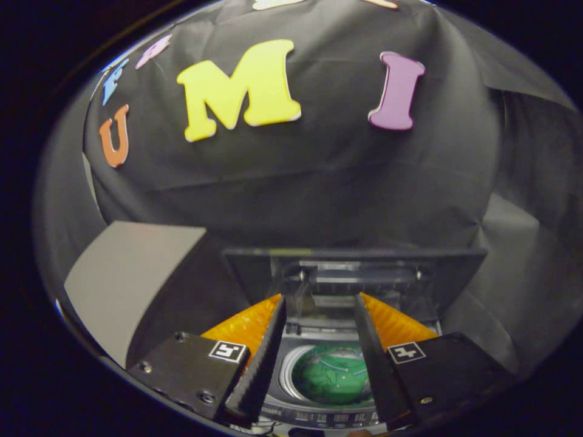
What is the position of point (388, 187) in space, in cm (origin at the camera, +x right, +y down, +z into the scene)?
(29.2, -11.2, 53.5)

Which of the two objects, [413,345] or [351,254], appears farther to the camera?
[351,254]

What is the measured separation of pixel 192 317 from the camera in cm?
22.8

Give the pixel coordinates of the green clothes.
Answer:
(333, 376)

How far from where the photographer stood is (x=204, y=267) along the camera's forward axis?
0.280 meters

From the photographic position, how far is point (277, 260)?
0.243m

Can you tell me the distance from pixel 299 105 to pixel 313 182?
0.846 ft

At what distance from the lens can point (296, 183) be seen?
1.874 ft

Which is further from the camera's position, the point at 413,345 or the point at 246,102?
the point at 246,102

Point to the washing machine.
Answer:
[320, 413]

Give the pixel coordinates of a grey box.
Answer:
(126, 285)

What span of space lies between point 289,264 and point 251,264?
5.4 cm

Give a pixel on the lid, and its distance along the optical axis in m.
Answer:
(356, 273), 0.223 m

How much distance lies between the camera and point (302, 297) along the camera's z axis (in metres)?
0.269

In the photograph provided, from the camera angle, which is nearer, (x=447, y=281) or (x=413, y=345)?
(x=413, y=345)

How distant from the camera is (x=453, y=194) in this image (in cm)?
45.2

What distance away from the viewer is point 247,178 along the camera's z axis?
0.571 metres

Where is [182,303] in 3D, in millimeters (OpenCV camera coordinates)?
(-161, 133, 218)

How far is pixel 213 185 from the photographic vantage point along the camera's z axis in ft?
1.954

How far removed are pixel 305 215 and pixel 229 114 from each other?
430 millimetres

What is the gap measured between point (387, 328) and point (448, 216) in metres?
0.620
